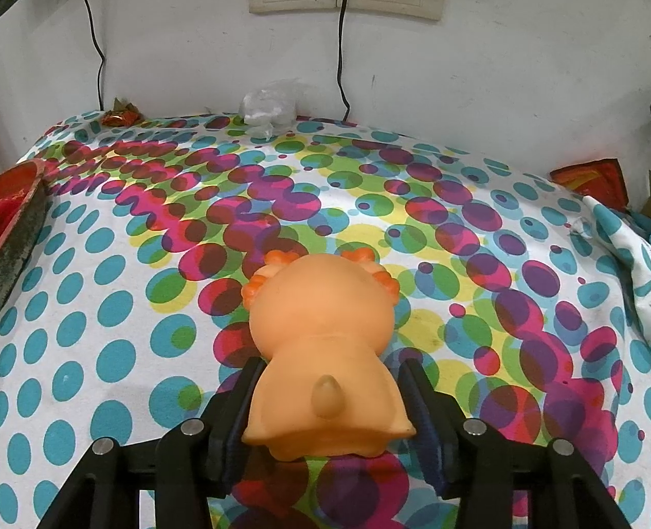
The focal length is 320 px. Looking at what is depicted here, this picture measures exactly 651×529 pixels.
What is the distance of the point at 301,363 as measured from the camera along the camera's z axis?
9.0 cm

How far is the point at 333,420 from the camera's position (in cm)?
7.3

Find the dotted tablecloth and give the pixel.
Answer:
(128, 348)

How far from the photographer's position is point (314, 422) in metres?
0.074

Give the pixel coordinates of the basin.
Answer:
(0, 266)

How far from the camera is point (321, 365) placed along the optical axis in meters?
0.088

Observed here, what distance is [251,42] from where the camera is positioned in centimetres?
23.0

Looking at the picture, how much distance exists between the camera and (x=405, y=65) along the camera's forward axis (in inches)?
10.05

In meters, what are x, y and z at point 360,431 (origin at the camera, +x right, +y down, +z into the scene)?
(0.009, 0.044, 0.076)

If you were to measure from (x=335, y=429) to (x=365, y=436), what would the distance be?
10 mm

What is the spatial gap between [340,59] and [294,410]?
0.289 m

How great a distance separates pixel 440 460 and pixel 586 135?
0.330m

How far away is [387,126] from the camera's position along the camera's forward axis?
0.306m

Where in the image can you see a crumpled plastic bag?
[270, 107]

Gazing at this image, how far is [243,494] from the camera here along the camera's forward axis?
0.101 metres

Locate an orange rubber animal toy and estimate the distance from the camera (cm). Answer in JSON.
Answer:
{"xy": [324, 327], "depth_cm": 10.4}

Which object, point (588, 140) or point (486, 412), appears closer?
point (486, 412)

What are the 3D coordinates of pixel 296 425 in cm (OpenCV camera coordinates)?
(-0.8, 4.1, 7.4)

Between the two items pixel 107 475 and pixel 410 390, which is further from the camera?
pixel 410 390

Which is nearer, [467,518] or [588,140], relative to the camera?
[467,518]
